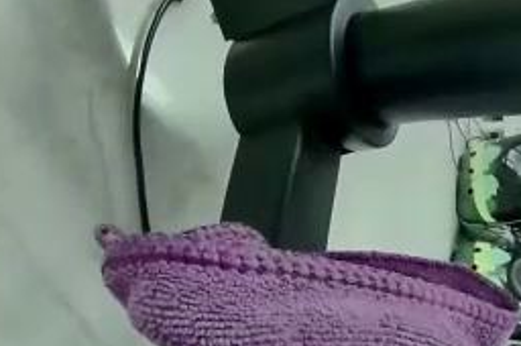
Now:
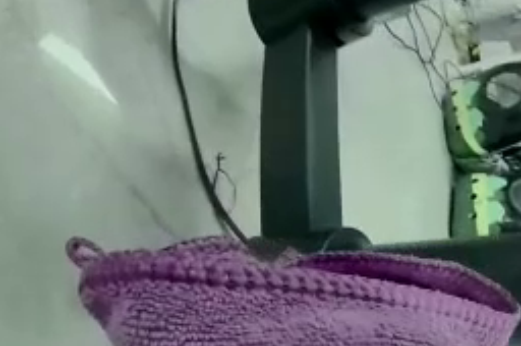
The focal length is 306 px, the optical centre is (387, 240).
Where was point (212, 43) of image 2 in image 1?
[193, 93]
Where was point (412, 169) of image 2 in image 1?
[414, 237]
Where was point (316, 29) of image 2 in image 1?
[309, 136]
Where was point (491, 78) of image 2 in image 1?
[514, 146]
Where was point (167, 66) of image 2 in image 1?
[126, 122]
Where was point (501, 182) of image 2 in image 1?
[505, 256]
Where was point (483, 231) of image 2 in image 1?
hidden
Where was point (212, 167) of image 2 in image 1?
hidden
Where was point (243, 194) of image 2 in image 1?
hidden
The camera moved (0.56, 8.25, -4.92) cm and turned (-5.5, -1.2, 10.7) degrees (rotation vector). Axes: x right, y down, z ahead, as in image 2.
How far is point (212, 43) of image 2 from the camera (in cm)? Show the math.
Same point in image 1: (193, 93)
Lens distortion: too large to triangulate
Estimated depth ≈ 22.5 cm
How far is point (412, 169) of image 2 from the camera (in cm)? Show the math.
Same point in image 1: (414, 237)
Lens distortion: small
Corrected for the turn = (414, 237) rotated by (5.5, 1.2, -10.7) degrees = (417, 202)
Shift in y = 202 - 169 = 33 px
Pixels from centre = 202 - 240 = -38 px
Depth = (focal length * move down - pixels from centre * move ahead) / shift = (306 * 8.25 - (-38) * (-4.92)) / 33 = (2524.5 - 186.96) / 33 = 2337.54 / 33 = 70.8 cm
